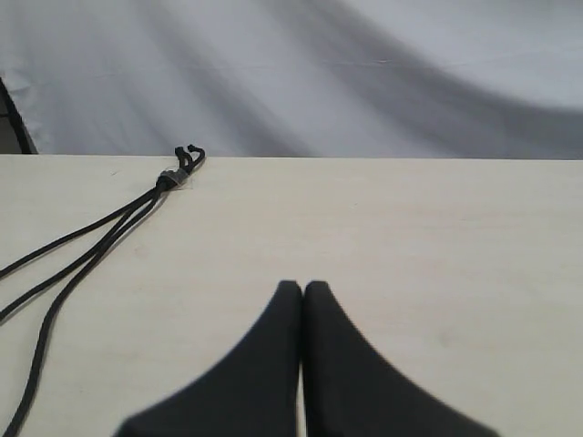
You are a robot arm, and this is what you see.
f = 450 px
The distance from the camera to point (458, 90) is 36 inches.
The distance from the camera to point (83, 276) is 19 inches.
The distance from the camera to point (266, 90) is 40 inches.
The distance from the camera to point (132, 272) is 19 inches.
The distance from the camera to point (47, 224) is 23 inches.
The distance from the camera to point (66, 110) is 46 inches.
